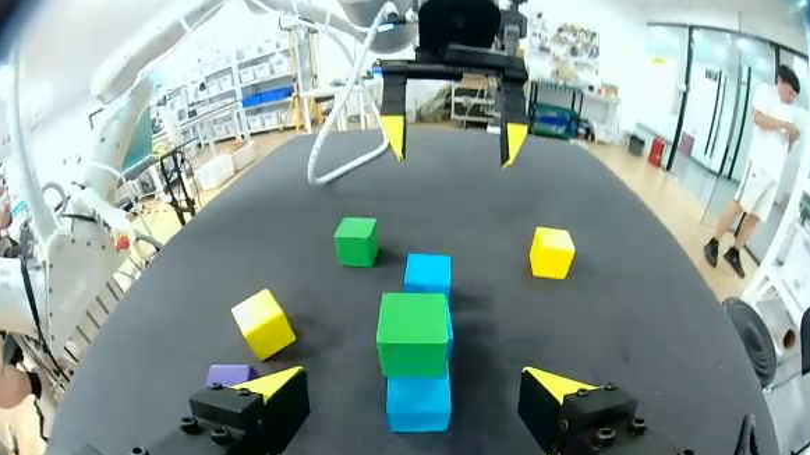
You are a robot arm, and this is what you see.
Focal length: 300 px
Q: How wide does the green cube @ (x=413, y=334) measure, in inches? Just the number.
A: 1.2
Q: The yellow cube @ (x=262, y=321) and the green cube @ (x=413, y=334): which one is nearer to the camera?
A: green cube
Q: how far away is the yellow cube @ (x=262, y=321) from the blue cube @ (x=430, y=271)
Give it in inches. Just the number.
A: 4.5
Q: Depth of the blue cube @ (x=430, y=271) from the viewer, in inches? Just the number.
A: 7.7
